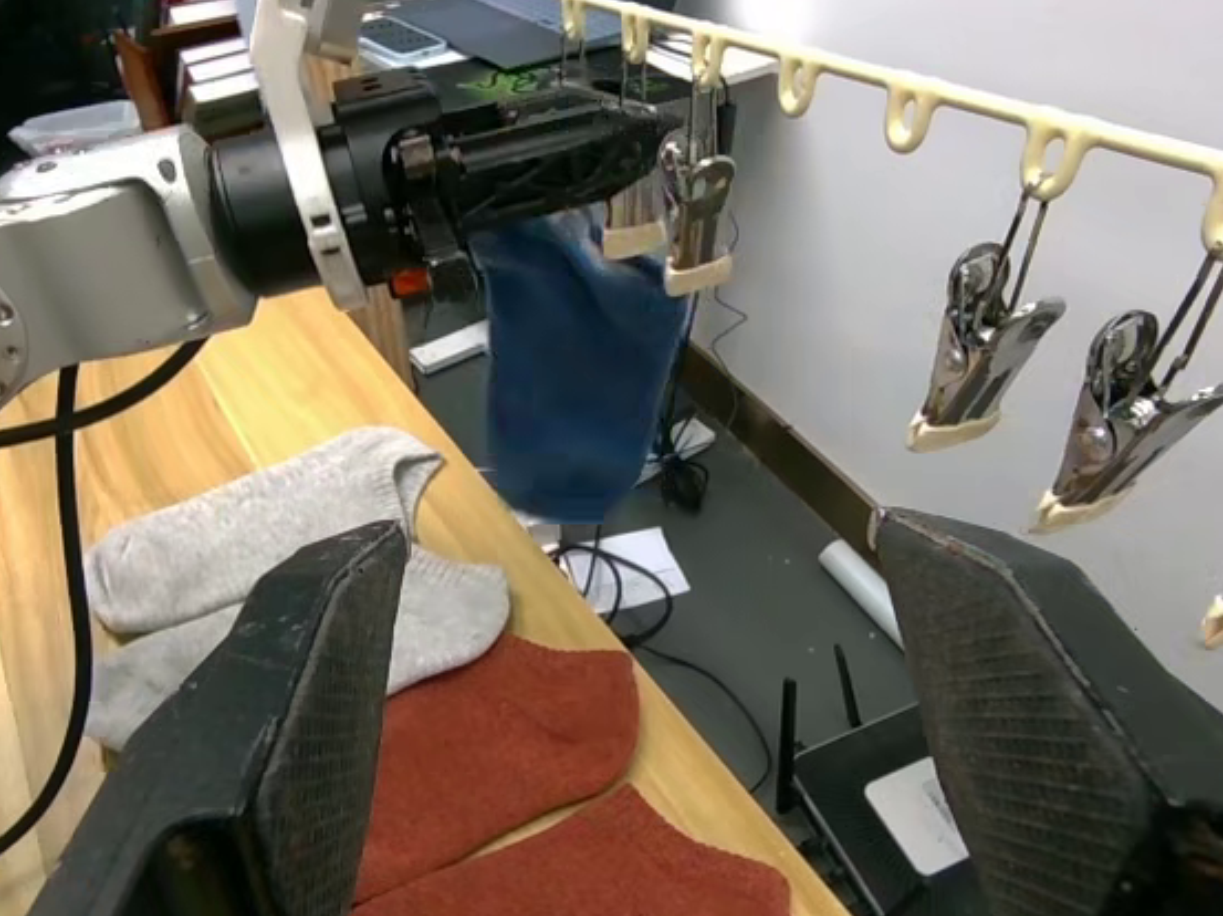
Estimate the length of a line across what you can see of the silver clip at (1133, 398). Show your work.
True size ≈ 2.3 cm
Edges: (1090, 349), (1173, 444)
Apparent size = √((1173 - 1090)² + (444 - 349)²) = 126 px
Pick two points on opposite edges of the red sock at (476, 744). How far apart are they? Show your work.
True size ≈ 7.0 cm
Edges: (443, 676), (516, 827)
Apparent size = √((516 - 443)² + (827 - 676)²) = 168 px
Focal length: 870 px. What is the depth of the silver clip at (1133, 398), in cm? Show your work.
Depth = focal length · true size / apparent size = 870 · 2.3 / 126 = 15.9 cm
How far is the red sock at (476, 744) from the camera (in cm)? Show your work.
Depth = focal length · true size / apparent size = 870 · 7.0 / 168 = 36.2 cm
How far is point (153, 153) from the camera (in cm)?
23.3
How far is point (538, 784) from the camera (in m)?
0.33
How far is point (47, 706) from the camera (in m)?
0.36
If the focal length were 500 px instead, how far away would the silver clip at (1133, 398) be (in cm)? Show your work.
Depth = focal length · true size / apparent size = 500 · 2.3 / 126 = 9.1 cm
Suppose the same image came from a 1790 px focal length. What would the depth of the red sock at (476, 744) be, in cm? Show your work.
Depth = focal length · true size / apparent size = 1790 · 7.0 / 168 = 74.6 cm
